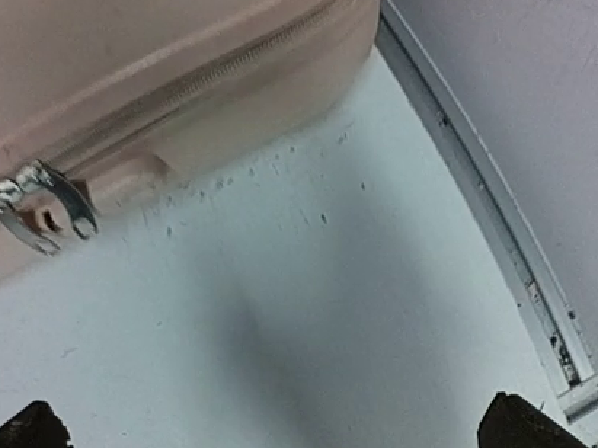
If the photo were mistakenly rotated 180 degrees and then flipped left-to-right, which side of centre would the zipper at (159,105) be on, left or right?
left

Is the gripper's right side, from the camera's view, the side facing the luggage at (69,21)?
no

Discarding the one that sits higher in the picture, which of the luggage at (69,21) or the zipper at (159,105) is kept?
the zipper

Looking through the wrist camera, on which side of the gripper would you not find the zipper at (159,105): right or left?
right

